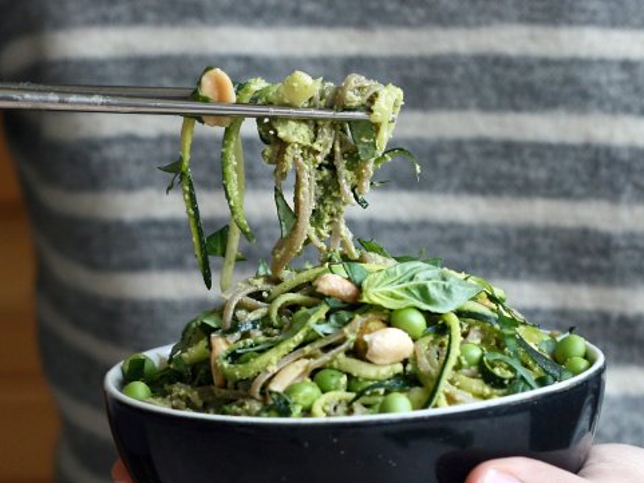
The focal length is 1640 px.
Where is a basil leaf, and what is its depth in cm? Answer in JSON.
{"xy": [418, 288], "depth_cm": 51.6}
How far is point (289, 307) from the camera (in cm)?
53.9
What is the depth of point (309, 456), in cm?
47.7
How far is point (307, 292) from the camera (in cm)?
53.7
